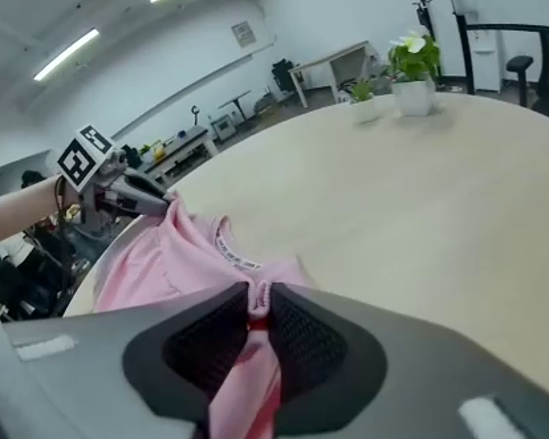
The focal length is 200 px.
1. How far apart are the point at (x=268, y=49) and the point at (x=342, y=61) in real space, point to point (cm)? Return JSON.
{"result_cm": 213}
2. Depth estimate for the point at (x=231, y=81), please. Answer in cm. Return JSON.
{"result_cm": 385}
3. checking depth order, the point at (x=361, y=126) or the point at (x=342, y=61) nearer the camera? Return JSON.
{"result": "point at (x=361, y=126)"}
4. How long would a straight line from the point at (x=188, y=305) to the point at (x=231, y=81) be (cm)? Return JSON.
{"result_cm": 501}
